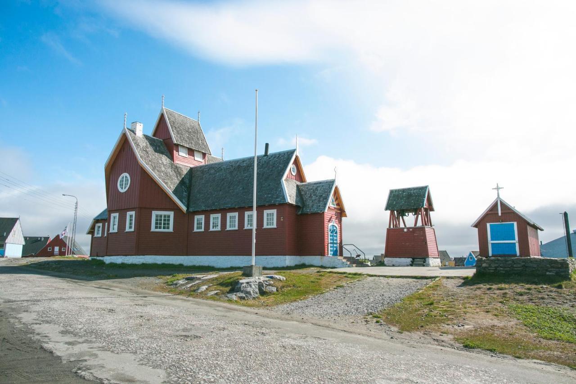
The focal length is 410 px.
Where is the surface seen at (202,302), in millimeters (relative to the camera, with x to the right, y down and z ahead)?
(-3189, 4119, 15227)

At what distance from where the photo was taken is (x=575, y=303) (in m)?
13.2

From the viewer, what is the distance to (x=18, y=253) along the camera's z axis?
72.6 metres

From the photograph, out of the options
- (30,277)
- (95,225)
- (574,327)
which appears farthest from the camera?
(95,225)

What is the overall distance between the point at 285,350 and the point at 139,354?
9.20 feet

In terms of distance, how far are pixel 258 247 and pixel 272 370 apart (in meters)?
21.5

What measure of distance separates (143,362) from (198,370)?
1.08 meters

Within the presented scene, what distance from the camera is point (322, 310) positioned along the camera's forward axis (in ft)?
46.9

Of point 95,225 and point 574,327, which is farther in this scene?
point 95,225

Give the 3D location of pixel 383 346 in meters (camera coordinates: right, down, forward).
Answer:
(2.17, 3.54, 9.35)

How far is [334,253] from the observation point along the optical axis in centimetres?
2983

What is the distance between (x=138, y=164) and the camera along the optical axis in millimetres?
30359

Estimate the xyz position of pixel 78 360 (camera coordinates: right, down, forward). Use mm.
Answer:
(-3635, 2914, 7086)

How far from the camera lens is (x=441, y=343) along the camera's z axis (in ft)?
33.8

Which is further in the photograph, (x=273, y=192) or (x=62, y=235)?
(x=62, y=235)

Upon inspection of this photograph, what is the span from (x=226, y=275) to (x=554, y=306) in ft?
45.0

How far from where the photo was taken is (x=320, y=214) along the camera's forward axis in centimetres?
2873

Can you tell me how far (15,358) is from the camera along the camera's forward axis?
7152 mm

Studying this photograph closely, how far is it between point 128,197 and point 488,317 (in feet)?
83.6

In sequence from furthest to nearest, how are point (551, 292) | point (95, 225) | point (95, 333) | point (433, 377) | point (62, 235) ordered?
point (62, 235)
point (95, 225)
point (551, 292)
point (95, 333)
point (433, 377)

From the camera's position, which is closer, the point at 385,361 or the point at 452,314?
the point at 385,361

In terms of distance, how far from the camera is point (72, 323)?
10148mm

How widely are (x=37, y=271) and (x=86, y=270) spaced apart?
3.68 metres
